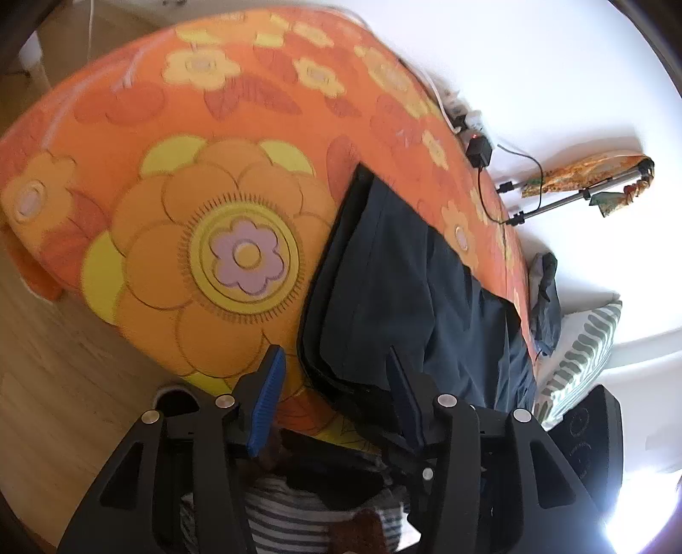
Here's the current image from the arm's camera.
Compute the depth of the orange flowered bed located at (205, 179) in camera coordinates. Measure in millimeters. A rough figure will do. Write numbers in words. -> one hundred eighteen millimetres
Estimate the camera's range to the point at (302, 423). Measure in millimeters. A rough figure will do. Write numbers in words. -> one hundred twenty-one millimetres
